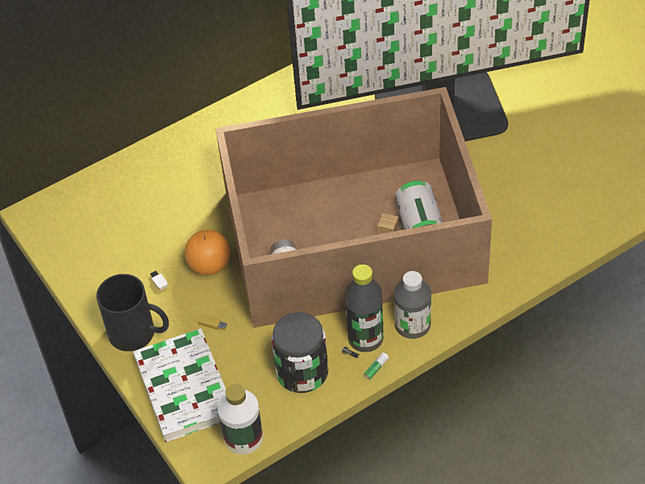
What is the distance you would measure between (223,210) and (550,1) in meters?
0.68

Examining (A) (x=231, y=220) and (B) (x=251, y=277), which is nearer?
(B) (x=251, y=277)

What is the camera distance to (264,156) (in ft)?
8.20

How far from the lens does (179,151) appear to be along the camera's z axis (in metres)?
2.64

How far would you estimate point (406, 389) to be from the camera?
10.820 ft

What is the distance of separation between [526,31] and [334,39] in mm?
352

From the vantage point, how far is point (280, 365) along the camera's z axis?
7.420 ft

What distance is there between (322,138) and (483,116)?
1.096 ft

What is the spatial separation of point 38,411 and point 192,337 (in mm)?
1075

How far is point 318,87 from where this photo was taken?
2542mm

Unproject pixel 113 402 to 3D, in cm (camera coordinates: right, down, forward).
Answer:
(-46.0, 35.2, 317.5)

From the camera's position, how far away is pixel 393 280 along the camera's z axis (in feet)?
7.75

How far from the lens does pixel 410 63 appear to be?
2.55 meters

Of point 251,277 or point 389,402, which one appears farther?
point 389,402

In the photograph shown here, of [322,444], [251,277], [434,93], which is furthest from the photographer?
[322,444]

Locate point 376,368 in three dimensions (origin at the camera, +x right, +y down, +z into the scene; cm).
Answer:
(8.7, 20.2, 231.4)

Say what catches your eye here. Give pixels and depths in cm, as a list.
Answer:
- plug (211,323): 238.8 cm
- book (181,384): 230.3 cm

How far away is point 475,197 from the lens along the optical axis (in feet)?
7.64
